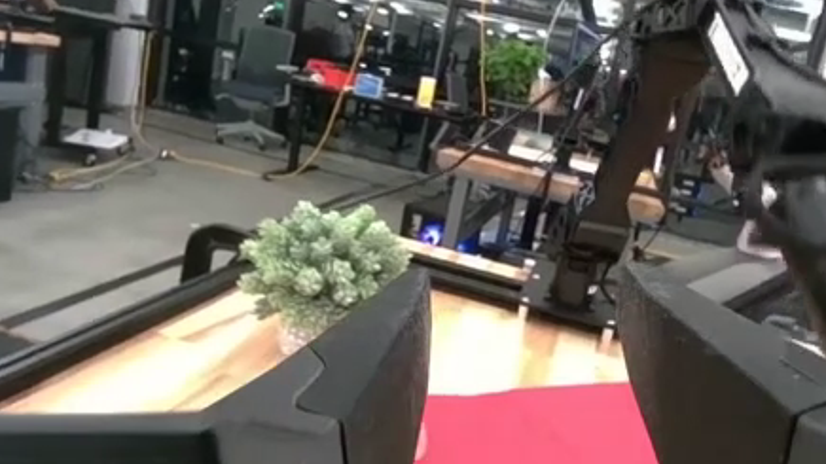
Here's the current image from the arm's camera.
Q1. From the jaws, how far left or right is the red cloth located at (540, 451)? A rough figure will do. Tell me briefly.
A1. My estimate is 5 cm to the right.

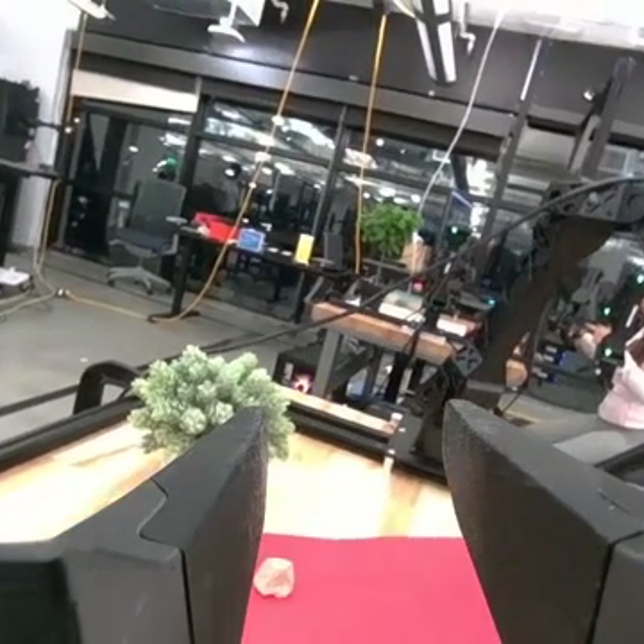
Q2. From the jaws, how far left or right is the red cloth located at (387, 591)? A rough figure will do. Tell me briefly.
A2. My estimate is 6 cm to the right.

